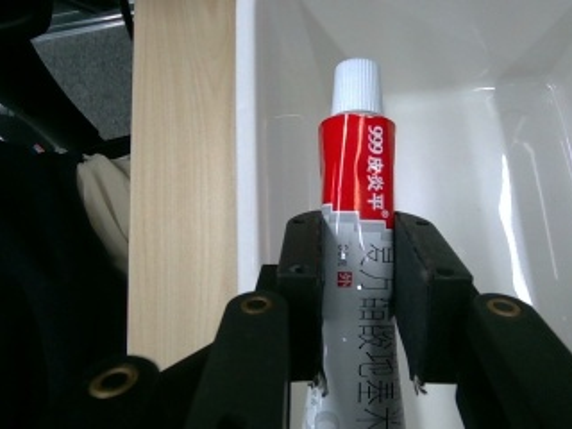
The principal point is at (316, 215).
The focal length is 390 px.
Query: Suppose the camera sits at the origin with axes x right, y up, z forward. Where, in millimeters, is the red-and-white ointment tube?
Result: (8, -38, 80)
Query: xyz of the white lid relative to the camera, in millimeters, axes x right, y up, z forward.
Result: (10, 34, 92)
